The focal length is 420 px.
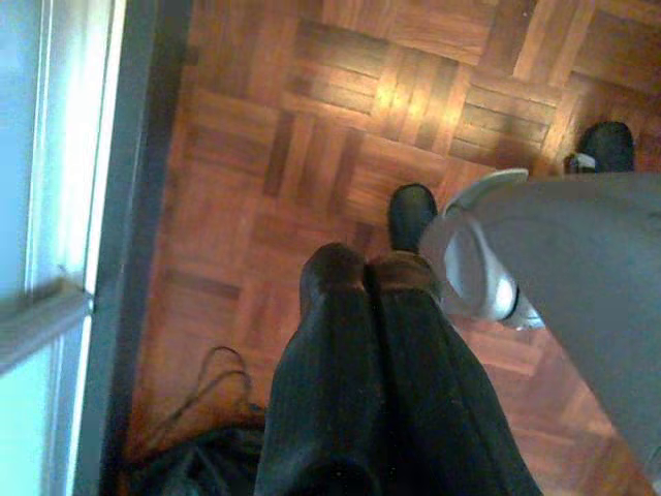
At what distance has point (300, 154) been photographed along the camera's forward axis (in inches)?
24.30

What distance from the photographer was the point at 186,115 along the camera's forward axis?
61.5 centimetres

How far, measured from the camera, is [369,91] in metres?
0.59

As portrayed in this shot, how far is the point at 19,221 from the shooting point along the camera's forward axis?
1.621 feet

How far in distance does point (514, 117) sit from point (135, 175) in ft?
1.75

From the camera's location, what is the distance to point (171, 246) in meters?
0.67

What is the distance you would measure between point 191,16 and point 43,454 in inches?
26.59

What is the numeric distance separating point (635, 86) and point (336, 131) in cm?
41.8

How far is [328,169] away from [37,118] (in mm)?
358

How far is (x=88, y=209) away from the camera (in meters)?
0.56

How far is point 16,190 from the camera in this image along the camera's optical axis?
47.6 cm

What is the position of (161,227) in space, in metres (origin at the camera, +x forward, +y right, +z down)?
(0.661, -0.270, -0.032)

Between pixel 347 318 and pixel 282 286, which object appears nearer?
pixel 347 318

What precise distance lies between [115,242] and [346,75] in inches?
15.65

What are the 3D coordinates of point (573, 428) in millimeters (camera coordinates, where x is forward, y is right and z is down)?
(731, 422, 315)

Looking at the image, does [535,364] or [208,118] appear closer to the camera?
[208,118]

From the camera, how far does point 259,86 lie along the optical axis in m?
0.59

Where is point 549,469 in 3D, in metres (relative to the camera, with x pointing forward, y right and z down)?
(0.761, 0.397, 0.404)

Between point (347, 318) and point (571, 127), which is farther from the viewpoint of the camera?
point (571, 127)

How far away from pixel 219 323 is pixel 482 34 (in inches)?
23.20

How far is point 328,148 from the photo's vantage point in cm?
61.3

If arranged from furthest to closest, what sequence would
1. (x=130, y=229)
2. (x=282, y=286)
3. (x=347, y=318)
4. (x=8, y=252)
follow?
(x=282, y=286) → (x=130, y=229) → (x=8, y=252) → (x=347, y=318)

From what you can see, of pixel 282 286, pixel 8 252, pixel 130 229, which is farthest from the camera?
pixel 282 286
